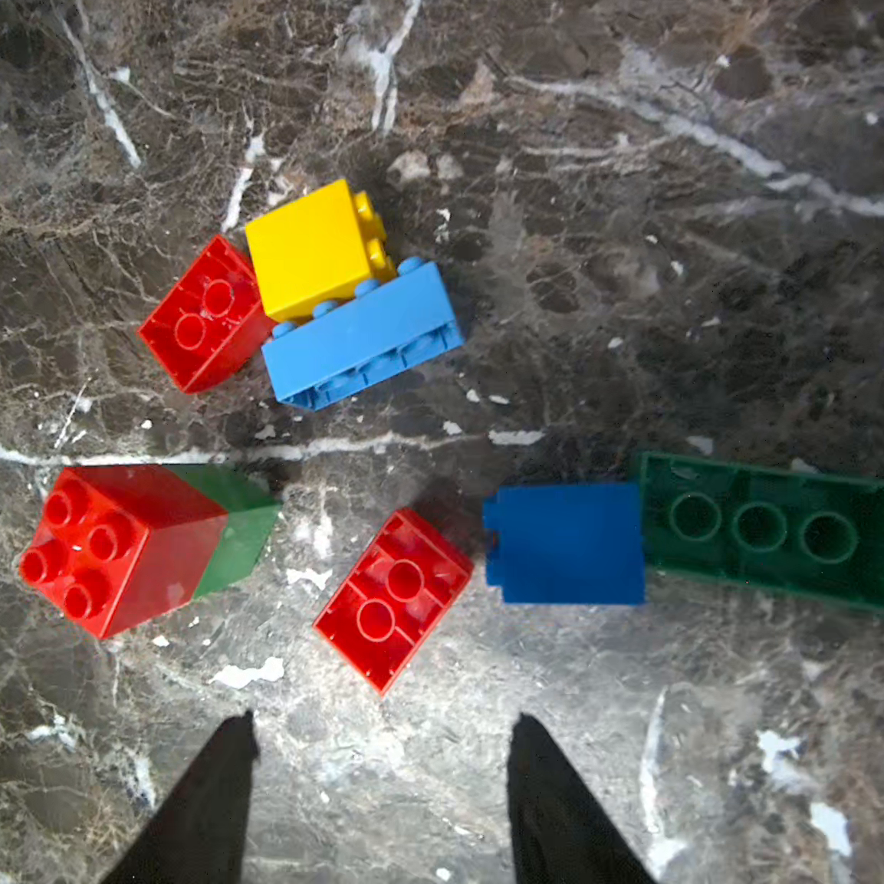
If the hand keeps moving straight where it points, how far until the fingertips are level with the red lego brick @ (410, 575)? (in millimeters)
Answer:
The red lego brick @ (410, 575): 72 millimeters.
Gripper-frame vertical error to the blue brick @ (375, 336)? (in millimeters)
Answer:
It's 41 millimeters up.
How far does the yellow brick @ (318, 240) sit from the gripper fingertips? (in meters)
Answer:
Around 0.135 meters, I'd say.
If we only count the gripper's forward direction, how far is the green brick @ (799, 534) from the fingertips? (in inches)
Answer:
2.1 inches forward.
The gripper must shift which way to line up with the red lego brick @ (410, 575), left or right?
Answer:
Hmm, right.
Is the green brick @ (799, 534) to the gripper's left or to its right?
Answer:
Going by the photo, right.
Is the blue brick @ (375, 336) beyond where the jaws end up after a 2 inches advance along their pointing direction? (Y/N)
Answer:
Y.
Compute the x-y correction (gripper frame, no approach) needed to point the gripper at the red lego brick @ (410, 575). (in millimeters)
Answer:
You'd move 11 millimeters right and 28 millimeters down.
